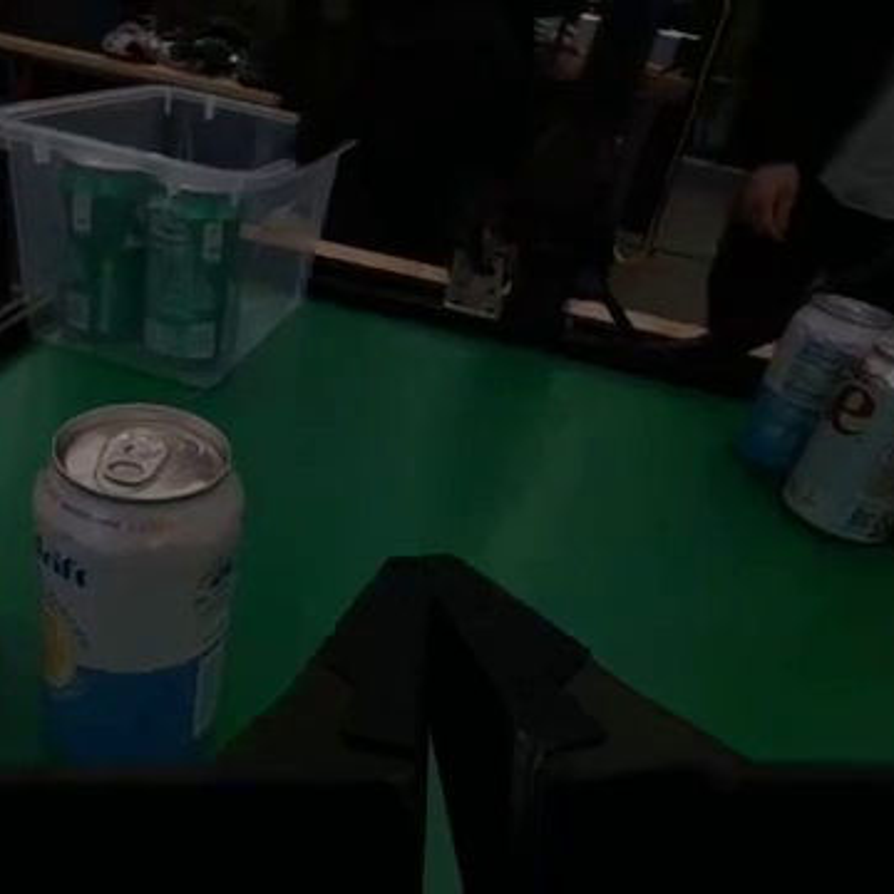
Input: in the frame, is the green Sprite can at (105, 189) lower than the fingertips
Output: No.
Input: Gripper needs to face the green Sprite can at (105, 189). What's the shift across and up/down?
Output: Left 0.155 m / up 0.041 m.
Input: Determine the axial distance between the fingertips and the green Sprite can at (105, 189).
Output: 0.414 m.
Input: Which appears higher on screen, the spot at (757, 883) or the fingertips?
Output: The fingertips.
